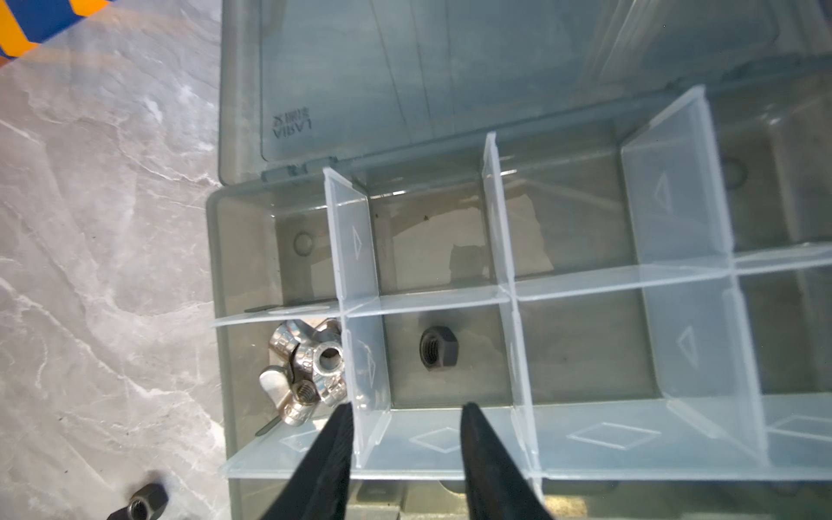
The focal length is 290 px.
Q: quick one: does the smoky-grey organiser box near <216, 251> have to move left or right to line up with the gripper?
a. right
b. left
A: a
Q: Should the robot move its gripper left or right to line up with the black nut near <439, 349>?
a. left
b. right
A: b
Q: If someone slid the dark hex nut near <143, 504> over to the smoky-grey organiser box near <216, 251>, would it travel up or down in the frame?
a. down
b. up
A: b
